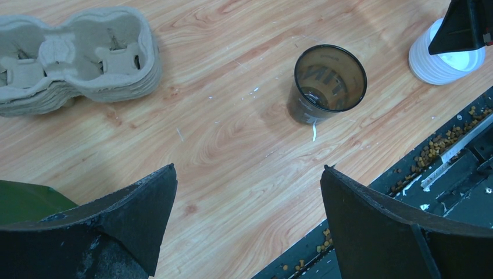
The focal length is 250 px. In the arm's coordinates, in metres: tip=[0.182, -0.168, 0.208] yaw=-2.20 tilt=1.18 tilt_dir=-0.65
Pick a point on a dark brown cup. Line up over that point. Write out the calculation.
Dark brown cup: at (329, 86)
Going straight down, the gripper lands at: (238, 197)
Offset right in the image ~ 0.126 m
Offset up in the image ~ 0.156 m
Image right, in the arm's axes = (cos(yaw), sin(yaw)) = (cos(-2.20), sin(-2.20)) = (-0.589, -0.808)
Image up, in the arm's axes = (-sin(yaw), cos(yaw)) = (0.808, -0.589)
Move = offset right * image right + offset up * image up = 0.126 * (-0.589, -0.808) + 0.156 * (0.808, -0.589) = (0.052, -0.194) m
New position = tip + move = (0.182, -0.168) + (0.052, -0.194) = (0.234, -0.362) m
Length of the move = sqrt(0.052**2 + (-0.194)**2) = 0.201 m
Lined up to begin with (within 0.02 m)? 0.201 >= 0.02, so no
